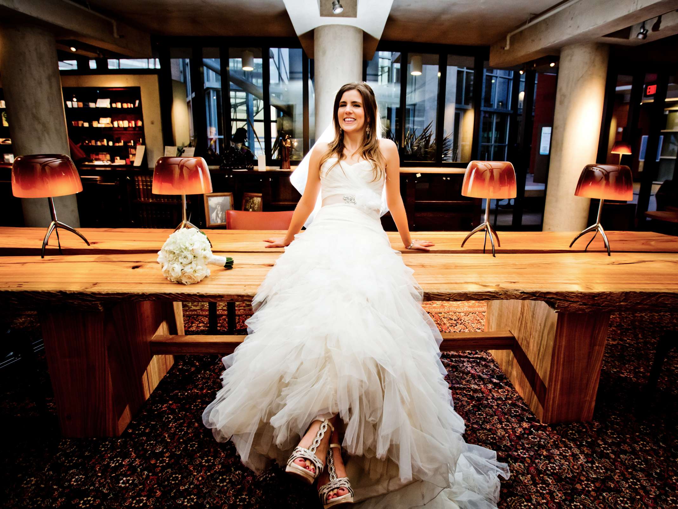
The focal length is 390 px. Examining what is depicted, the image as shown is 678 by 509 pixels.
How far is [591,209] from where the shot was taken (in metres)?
6.70

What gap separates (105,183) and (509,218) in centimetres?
777

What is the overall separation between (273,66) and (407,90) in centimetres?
259

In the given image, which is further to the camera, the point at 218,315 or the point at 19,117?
the point at 19,117

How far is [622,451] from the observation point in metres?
1.80

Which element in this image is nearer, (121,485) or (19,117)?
(121,485)

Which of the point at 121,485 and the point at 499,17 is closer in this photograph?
the point at 121,485

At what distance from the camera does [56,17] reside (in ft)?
16.0

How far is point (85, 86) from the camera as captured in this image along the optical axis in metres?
7.68

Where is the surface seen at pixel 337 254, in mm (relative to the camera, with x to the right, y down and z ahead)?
(-8, -2, 1704)

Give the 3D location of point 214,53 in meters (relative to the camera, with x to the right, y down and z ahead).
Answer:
(-2.36, -3.79, 7.34)

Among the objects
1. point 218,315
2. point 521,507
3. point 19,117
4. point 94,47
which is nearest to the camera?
point 521,507

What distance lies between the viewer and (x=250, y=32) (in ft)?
22.0

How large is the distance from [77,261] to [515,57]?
7.08 meters

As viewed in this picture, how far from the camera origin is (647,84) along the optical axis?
389 inches

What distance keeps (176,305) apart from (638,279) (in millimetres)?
2544

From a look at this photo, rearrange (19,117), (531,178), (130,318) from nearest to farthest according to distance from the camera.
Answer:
(130,318) → (19,117) → (531,178)

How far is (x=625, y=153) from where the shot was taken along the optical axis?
8.14 metres

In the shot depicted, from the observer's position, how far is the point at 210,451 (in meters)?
1.76

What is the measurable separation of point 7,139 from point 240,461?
33.4ft

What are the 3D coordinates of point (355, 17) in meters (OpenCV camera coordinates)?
(0.22, -3.15, 5.22)

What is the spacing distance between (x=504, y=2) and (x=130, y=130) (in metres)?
7.01

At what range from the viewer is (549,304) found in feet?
5.76
